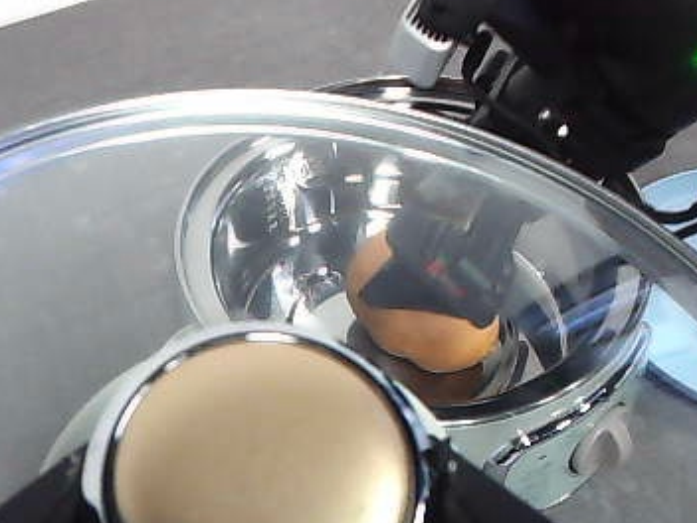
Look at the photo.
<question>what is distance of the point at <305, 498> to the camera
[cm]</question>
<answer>10 cm</answer>
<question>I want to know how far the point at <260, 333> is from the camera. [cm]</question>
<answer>11 cm</answer>
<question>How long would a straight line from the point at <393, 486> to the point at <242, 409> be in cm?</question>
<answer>2 cm</answer>
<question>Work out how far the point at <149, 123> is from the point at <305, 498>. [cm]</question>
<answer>11 cm</answer>
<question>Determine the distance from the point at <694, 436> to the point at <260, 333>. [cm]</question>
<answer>48 cm</answer>
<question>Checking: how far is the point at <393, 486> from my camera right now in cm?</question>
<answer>10 cm</answer>
